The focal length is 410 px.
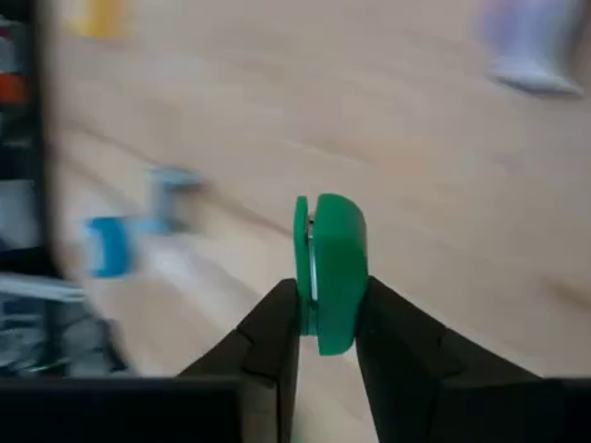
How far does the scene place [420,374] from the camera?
0.205 feet

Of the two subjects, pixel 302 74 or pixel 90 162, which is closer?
pixel 302 74

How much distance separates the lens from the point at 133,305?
0.43 meters

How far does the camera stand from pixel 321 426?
224 mm

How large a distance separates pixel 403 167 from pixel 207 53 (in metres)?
0.17

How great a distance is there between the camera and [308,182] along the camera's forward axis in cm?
20.7

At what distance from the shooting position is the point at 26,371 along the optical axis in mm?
655

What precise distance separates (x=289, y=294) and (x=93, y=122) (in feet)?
1.49

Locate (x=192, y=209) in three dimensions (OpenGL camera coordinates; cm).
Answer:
(-7.8, 0.9, -30.4)

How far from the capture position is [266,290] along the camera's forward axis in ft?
0.81

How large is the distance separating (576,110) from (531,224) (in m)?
0.04

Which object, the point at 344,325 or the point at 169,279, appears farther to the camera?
the point at 169,279

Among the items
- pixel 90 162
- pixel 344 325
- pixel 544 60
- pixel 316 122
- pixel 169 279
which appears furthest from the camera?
pixel 90 162

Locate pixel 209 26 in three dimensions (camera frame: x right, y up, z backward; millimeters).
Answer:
(-55, 125, -258)

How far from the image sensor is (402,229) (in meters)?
0.17

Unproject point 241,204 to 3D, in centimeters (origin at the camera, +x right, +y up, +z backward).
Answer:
(-3.4, 1.1, -25.5)

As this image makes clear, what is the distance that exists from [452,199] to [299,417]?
0.526ft

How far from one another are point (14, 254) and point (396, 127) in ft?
2.01

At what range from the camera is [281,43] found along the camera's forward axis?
210 millimetres

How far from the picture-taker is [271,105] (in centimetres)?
22.2

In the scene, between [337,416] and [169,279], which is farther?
[169,279]

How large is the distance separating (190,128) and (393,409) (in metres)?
0.26

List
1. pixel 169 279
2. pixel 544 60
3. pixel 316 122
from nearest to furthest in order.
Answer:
pixel 544 60 < pixel 316 122 < pixel 169 279
